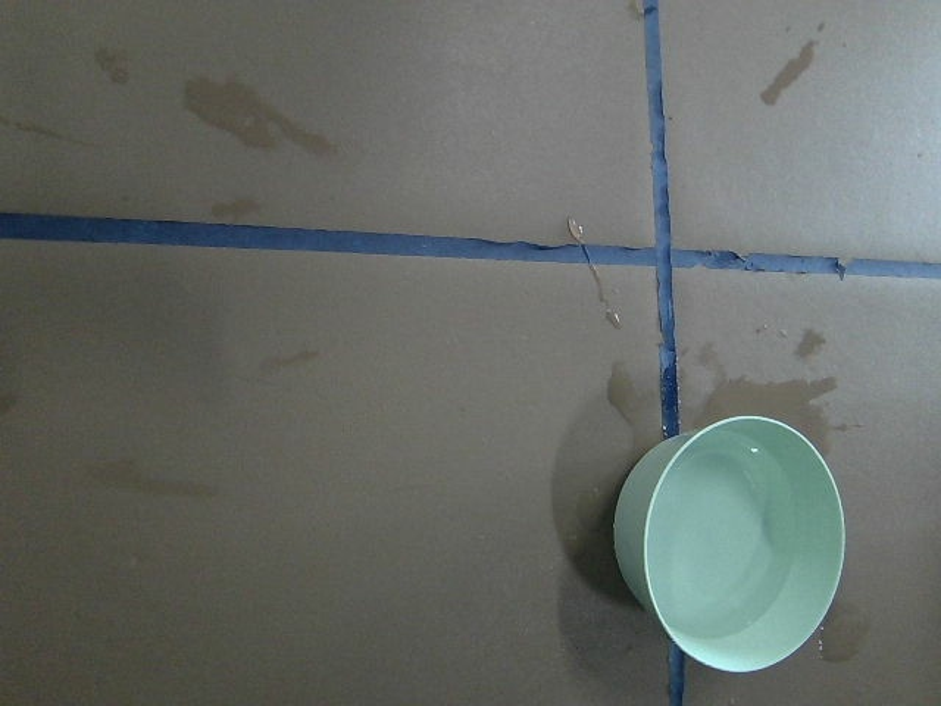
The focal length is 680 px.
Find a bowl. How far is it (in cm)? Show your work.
Location: (730, 533)
Edges: (628, 583), (841, 510)
Size in the image = √((841 − 628)² + (583 − 510)²) = 225 px
Actual size ≈ 11.7 cm
Distance from the camera = focal length × actual size ÷ size in the image = 680 × 11.7 ÷ 225 = 35.4 cm
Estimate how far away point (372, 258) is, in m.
0.31
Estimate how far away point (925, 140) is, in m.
0.44
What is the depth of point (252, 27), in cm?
30.0
